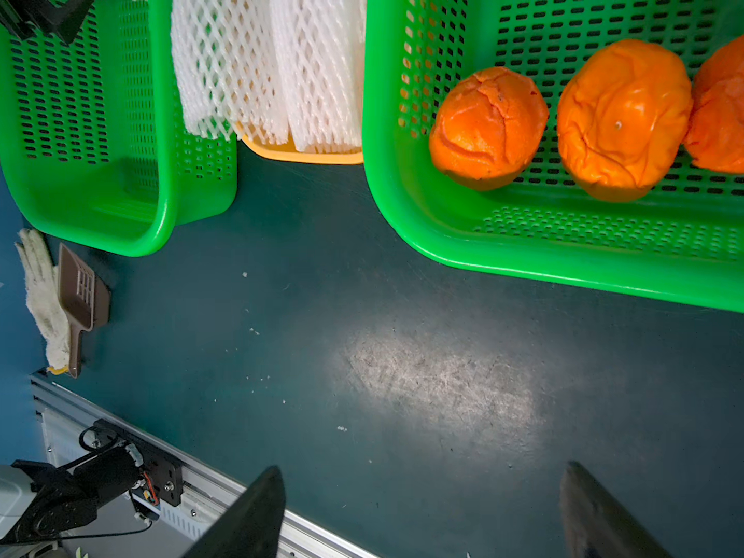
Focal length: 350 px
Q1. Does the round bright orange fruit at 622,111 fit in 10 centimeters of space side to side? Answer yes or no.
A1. Yes.

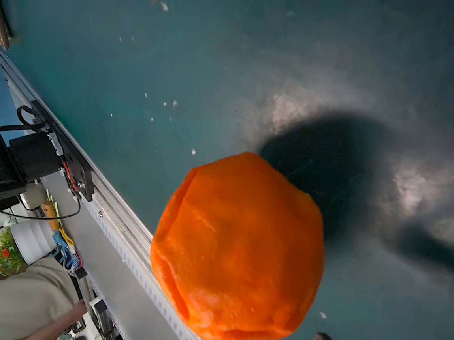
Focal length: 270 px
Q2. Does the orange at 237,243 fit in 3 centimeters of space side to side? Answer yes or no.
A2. No.

